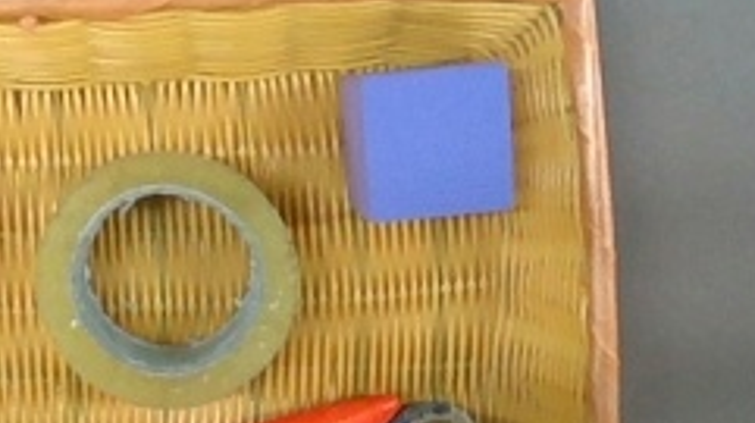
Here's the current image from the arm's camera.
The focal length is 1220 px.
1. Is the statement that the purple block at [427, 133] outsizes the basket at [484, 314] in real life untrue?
yes
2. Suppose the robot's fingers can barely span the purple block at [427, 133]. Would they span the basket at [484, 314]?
no
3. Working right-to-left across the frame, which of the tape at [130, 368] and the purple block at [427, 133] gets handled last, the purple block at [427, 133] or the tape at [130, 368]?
the tape
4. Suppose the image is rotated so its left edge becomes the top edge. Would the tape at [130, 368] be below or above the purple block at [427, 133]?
above
